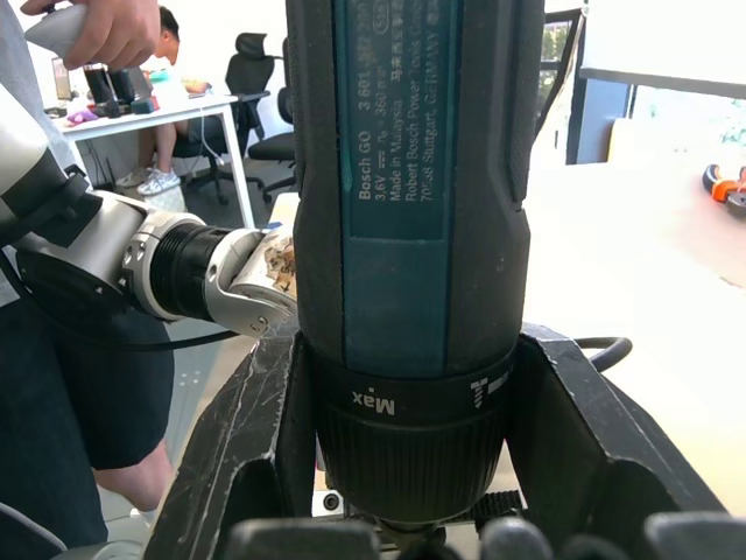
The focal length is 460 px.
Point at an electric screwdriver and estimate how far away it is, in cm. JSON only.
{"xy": [415, 90], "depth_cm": 5.8}
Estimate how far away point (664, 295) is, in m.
0.348
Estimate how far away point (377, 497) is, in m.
0.085
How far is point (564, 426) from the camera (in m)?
0.065
